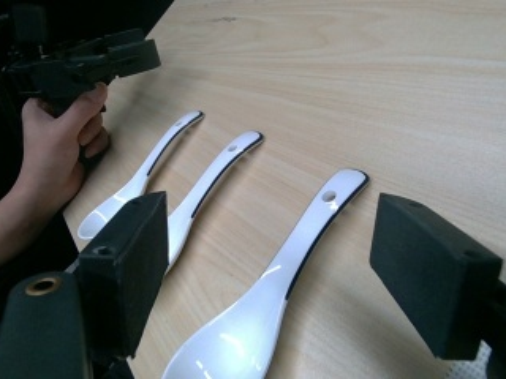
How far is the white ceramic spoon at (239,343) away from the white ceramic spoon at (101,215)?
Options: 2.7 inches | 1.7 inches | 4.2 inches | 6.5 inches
6.5 inches
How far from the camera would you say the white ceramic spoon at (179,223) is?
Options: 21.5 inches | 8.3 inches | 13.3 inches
8.3 inches
